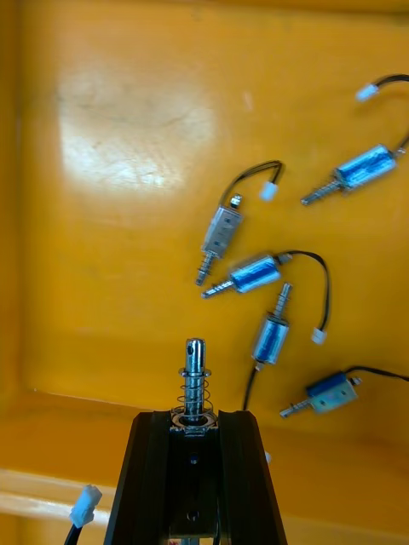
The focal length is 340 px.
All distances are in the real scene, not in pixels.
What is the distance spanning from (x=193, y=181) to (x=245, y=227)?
0.044 metres

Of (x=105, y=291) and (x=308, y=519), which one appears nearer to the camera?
(x=308, y=519)

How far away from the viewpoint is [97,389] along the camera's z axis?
24.8 cm

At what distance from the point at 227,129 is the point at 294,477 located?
0.218 m

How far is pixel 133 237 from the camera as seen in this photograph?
0.732ft

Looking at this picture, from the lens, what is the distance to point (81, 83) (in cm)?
20.7

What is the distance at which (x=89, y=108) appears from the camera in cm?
21.0

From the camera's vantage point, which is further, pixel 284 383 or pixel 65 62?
pixel 284 383

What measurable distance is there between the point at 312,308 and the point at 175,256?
0.319 feet

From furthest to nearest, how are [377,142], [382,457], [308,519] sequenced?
[382,457], [377,142], [308,519]

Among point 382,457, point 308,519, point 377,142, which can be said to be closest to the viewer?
point 308,519

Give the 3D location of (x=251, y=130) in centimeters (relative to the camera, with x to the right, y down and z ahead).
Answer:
(3.4, -8.2, 20.4)

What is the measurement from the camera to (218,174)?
21.1cm

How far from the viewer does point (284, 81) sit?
19.8 cm

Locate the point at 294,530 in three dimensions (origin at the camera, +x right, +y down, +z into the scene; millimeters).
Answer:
(53, 145, 180)

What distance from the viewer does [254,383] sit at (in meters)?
0.236

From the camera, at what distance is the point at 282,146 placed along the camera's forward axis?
0.205 m

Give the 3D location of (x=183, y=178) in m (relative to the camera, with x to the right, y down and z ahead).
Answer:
(-0.008, -0.055, 0.213)

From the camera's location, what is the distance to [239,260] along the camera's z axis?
22.0cm

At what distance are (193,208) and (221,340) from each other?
0.302 feet

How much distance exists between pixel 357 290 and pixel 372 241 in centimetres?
3.3

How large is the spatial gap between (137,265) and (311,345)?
0.130m
